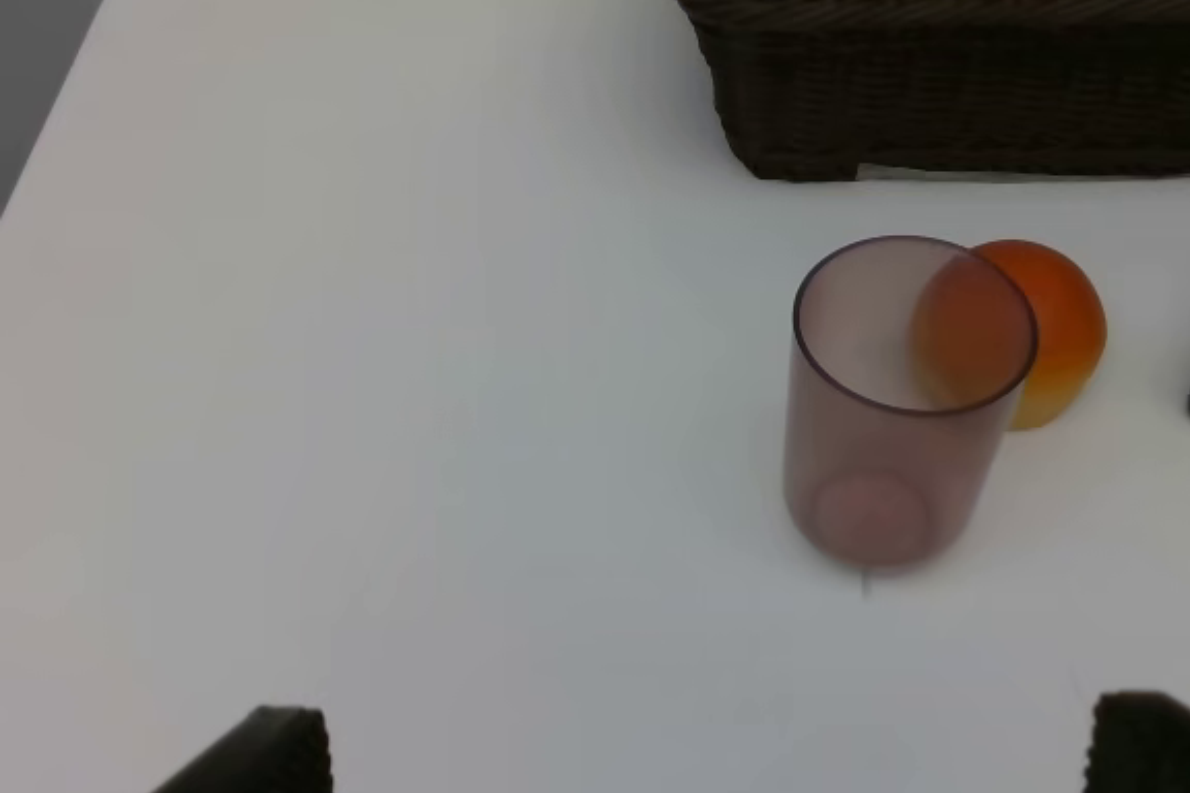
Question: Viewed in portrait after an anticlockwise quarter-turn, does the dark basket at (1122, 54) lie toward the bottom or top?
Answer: top

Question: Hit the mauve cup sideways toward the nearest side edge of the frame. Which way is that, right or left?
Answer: right

